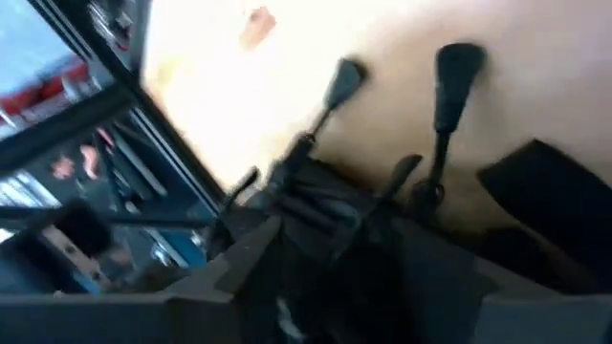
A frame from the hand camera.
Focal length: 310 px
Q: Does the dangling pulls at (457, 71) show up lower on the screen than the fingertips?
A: no
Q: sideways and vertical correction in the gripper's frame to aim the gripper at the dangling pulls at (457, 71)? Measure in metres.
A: right by 0.040 metres, up by 0.053 metres
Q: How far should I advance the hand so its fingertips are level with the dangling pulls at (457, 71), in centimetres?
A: approx. 1.3 centimetres
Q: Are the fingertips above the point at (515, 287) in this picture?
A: yes
